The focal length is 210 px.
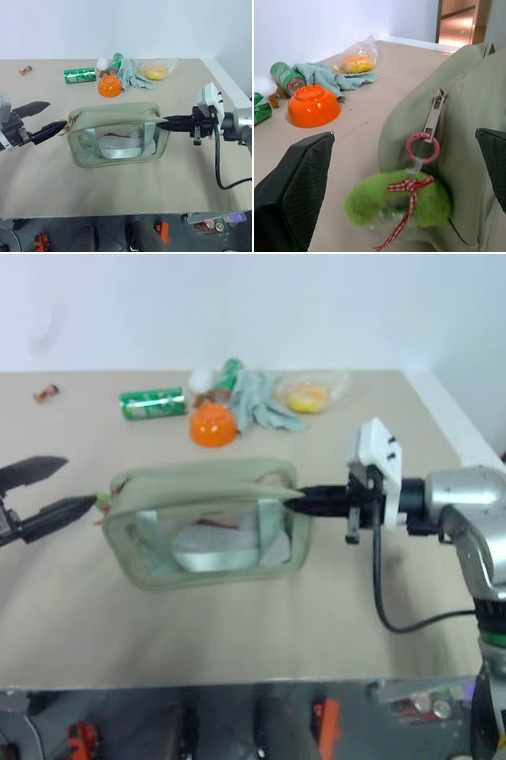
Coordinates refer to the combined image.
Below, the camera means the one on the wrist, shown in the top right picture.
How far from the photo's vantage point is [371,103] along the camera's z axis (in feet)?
1.544

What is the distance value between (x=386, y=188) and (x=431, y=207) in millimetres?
31

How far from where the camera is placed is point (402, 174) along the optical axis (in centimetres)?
13.5

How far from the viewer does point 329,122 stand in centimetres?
42.3

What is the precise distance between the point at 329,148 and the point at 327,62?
65.9cm

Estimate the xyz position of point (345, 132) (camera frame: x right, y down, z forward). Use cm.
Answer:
(-6.4, 1.2, 39.1)

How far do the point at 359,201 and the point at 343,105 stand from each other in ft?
1.171

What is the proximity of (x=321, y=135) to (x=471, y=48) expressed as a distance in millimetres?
191

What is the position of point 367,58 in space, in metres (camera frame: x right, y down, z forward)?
(-0.036, -0.202, 0.615)

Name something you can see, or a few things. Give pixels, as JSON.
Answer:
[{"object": "green plush keychain", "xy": [401, 202]}]

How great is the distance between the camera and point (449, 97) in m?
0.134

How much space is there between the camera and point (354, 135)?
38.0 centimetres

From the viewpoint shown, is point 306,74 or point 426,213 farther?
point 306,74

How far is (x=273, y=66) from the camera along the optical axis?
570 mm

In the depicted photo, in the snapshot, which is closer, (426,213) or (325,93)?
(426,213)

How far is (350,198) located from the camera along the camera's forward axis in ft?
0.465

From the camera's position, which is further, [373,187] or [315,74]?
[315,74]

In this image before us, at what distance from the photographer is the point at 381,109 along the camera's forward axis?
0.446m
